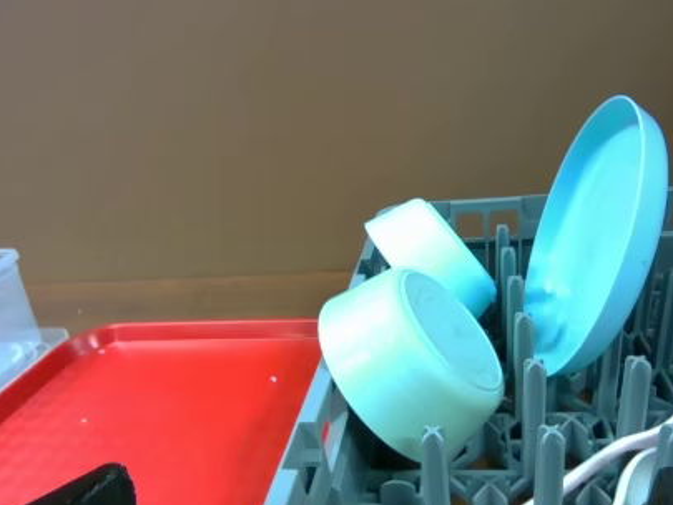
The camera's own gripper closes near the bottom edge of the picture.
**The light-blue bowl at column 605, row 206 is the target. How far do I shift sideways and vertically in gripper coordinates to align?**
right by 14.9 cm, then down by 3.1 cm

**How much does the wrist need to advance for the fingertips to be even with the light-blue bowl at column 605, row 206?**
30.2 cm

